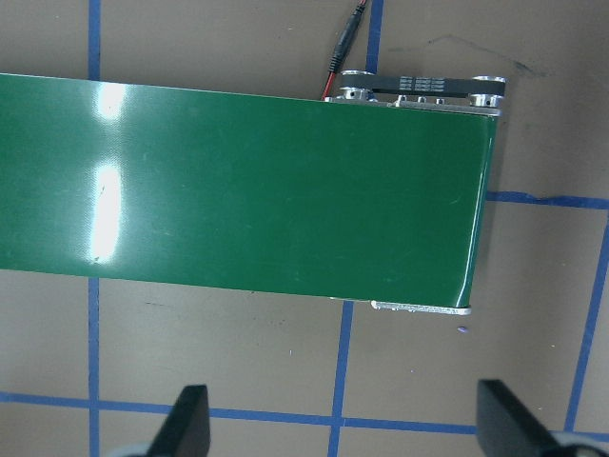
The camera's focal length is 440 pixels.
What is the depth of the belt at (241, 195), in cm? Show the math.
True span ~ 15.0 cm
Edges: (234, 288), (249, 95)
Span in pixels = sqrt((249 - 234)**2 + (288 - 95)**2) = 194 px
Distance from the camera = focal length * true span / span in pixels = 440 * 15.0 / 194 = 34.0 cm
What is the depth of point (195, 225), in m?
0.347
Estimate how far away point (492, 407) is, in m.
0.133
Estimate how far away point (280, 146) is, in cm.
33.5
